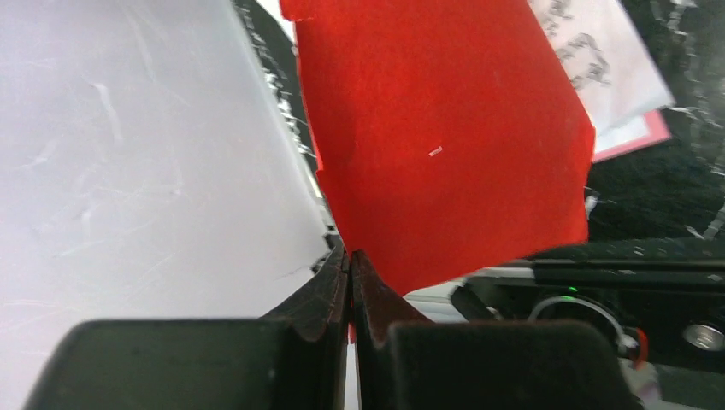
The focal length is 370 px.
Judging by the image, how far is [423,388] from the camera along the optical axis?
3.0 cm

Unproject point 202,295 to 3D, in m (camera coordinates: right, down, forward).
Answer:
(-0.168, 0.094, 0.402)

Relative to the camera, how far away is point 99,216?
1.108ft

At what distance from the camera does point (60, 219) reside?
31.7cm

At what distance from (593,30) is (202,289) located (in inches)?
16.10

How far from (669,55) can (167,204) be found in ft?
1.38

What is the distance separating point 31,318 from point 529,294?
1.387 ft

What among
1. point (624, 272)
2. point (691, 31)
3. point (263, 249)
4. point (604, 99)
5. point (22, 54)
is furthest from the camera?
point (263, 249)

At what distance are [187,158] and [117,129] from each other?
0.07 meters

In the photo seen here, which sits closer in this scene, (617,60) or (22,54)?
(617,60)

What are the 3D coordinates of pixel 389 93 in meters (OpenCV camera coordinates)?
(0.019, -0.065, 0.210)

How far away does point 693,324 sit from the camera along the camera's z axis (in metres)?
0.26

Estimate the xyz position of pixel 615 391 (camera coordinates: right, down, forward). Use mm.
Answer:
(21, 15, 30)

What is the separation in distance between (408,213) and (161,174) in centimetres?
30.1

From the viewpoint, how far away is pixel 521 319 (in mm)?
346

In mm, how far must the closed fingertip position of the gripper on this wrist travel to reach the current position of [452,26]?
153

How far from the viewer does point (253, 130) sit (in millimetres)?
464

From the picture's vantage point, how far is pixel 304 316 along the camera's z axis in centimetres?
7.8

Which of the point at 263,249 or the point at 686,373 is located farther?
the point at 263,249

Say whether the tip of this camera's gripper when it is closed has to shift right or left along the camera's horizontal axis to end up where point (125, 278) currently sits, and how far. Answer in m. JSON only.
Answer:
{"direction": "left", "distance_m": 0.218}

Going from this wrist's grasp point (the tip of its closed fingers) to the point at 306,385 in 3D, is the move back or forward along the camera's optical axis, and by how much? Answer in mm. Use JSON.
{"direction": "back", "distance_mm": 103}

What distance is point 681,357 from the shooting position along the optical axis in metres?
0.28

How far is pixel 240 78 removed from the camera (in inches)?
17.92

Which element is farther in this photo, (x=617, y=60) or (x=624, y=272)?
(x=624, y=272)

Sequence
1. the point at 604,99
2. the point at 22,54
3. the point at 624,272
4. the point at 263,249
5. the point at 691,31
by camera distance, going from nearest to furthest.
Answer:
the point at 691,31 → the point at 604,99 → the point at 624,272 → the point at 22,54 → the point at 263,249

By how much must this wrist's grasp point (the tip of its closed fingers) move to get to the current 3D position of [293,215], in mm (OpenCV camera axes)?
(-81, -8, 350)

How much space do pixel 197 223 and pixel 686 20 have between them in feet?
1.39
